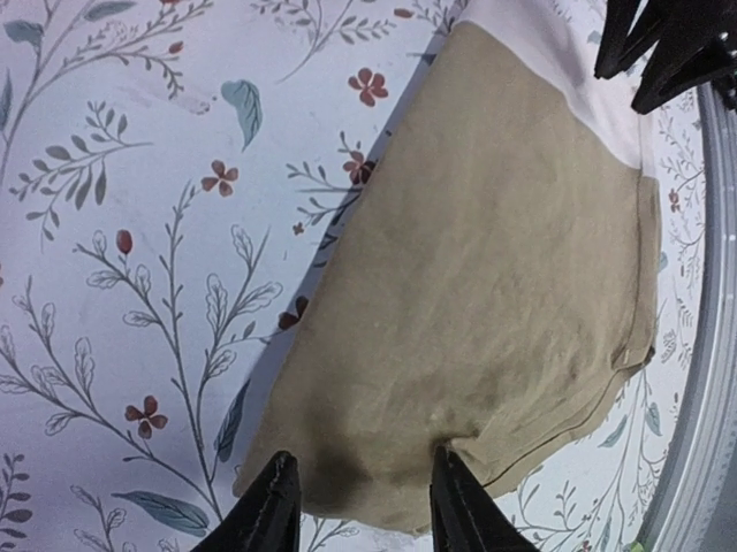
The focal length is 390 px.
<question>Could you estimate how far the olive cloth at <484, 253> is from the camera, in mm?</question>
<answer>Looks like 146 millimeters.</answer>
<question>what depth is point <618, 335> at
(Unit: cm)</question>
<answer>It's about 17.4 centimeters away.</answer>
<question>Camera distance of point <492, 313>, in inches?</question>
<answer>I'd say 5.7 inches.</answer>
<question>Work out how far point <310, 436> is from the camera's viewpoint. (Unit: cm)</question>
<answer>The depth is 12.1 centimeters.</answer>
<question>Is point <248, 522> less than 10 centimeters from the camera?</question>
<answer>yes</answer>
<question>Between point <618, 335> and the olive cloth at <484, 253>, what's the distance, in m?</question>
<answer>Roughly 0.100 meters.</answer>
